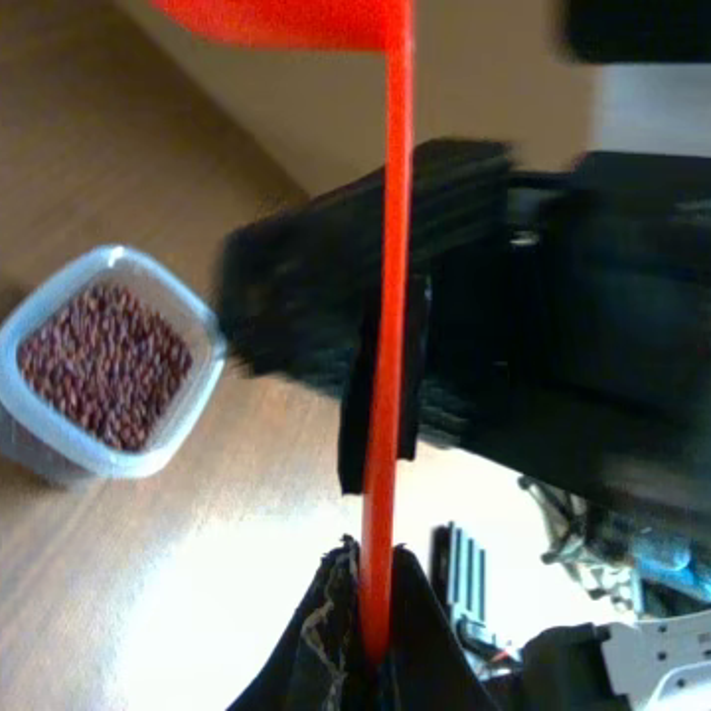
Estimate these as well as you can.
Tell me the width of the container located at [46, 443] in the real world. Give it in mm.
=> Approx. 118 mm.
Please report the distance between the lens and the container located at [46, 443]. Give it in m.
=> Approx. 0.335 m.
